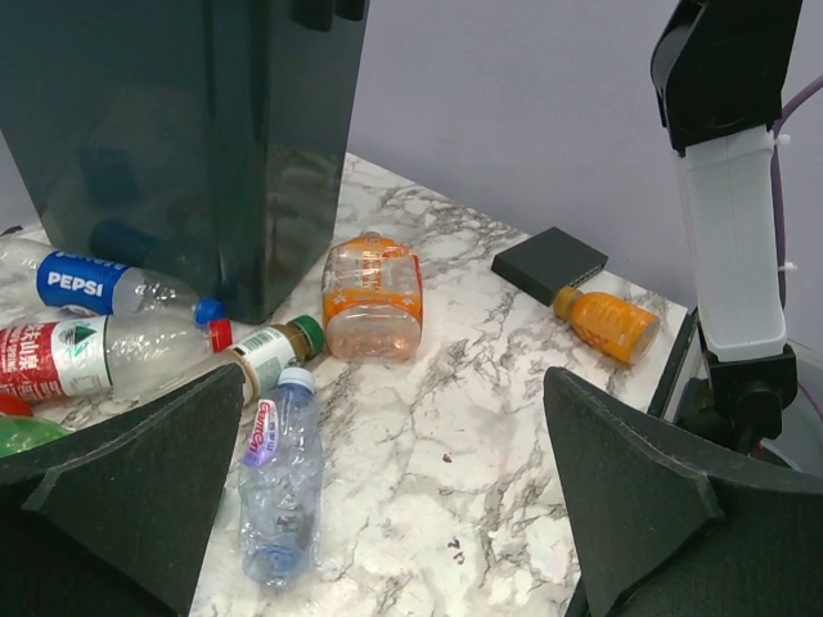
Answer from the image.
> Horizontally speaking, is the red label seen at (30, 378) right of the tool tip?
No.
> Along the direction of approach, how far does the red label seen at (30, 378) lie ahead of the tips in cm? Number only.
13.6
